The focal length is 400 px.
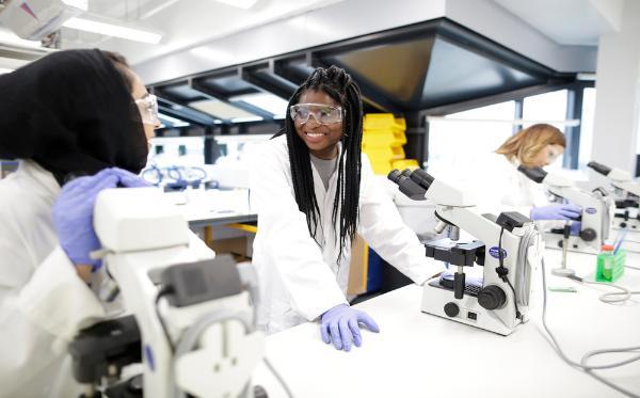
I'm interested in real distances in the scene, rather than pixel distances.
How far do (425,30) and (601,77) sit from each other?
1825 mm

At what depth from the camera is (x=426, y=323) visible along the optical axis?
111 centimetres

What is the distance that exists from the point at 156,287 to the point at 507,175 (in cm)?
257

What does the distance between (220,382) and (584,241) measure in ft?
6.73

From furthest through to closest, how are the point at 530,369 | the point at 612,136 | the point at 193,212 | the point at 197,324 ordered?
the point at 612,136
the point at 193,212
the point at 530,369
the point at 197,324

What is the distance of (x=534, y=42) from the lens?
3.60 meters

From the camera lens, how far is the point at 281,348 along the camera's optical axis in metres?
0.95

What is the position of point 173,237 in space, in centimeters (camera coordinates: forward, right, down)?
(57, -21, 5)

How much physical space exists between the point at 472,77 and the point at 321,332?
3316mm

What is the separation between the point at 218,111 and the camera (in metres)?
6.18

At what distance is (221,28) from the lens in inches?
180

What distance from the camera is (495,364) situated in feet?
2.98

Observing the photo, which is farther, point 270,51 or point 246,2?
point 270,51

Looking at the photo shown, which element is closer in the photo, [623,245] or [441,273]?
[441,273]

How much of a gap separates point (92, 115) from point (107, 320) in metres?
0.38

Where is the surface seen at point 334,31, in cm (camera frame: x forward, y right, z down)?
(340, 12, -141)

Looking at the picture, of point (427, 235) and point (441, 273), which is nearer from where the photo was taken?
point (441, 273)

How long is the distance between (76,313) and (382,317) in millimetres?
793

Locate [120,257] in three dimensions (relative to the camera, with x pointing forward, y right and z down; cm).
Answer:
(54, -27, 8)

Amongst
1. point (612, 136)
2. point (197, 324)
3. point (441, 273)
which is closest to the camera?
point (197, 324)

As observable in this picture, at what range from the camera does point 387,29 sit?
3.05 metres

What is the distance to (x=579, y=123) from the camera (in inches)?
155

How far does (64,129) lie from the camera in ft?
2.37
